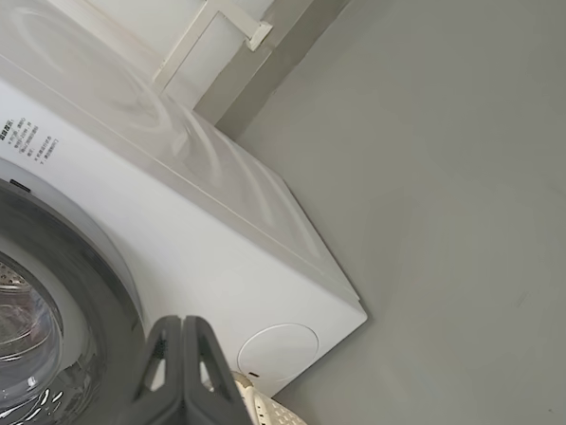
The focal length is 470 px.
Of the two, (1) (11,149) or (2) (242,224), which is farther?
(2) (242,224)

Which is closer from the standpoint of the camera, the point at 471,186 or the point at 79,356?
the point at 79,356

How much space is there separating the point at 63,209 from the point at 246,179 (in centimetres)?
31.5

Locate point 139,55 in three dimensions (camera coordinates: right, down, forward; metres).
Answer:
(-0.344, -0.384, 1.123)

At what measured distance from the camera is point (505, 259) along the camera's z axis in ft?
1.775

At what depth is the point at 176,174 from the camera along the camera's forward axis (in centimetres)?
47.0

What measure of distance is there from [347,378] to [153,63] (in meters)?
0.886

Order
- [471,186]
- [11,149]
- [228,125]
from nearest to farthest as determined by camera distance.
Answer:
[11,149], [471,186], [228,125]

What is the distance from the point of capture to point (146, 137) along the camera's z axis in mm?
484

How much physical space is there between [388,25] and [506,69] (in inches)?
13.67

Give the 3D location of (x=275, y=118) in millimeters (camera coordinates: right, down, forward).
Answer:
(-21, -216, 1129)

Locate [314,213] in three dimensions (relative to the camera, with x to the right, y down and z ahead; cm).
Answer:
(4.9, 0.4, 81.6)

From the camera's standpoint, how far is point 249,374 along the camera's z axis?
0.576 meters

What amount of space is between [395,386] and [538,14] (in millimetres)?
509

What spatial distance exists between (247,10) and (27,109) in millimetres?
986

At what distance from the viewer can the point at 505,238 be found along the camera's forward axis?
21.81 inches

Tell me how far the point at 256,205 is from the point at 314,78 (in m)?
0.579

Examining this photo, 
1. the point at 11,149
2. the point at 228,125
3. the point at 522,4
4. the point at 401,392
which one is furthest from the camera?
the point at 228,125

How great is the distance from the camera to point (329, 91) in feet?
3.299

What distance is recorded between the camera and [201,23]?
44.16 inches

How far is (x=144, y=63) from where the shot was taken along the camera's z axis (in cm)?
112.6

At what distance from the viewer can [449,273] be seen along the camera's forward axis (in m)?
0.577

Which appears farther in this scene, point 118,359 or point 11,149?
point 118,359
